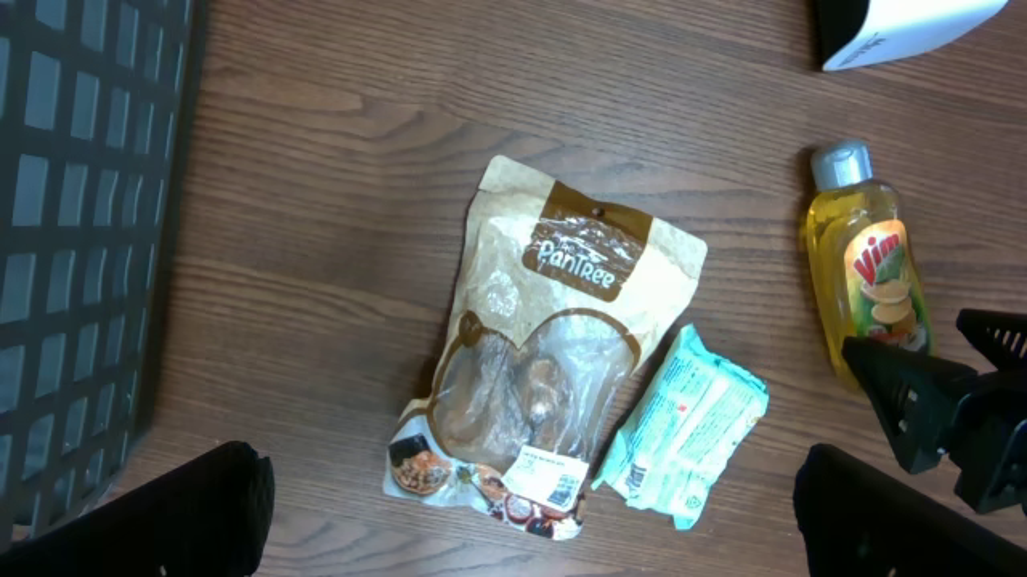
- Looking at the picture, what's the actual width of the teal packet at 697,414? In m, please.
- I'd say 0.070 meters.
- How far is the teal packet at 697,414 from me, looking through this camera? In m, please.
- It's about 0.339 meters away.
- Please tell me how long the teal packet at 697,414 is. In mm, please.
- It's about 116 millimeters long.
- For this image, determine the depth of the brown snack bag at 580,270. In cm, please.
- I'd estimate 33.7 centimeters.
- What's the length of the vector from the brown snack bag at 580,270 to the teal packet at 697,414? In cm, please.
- Close to 12.1 centimeters.
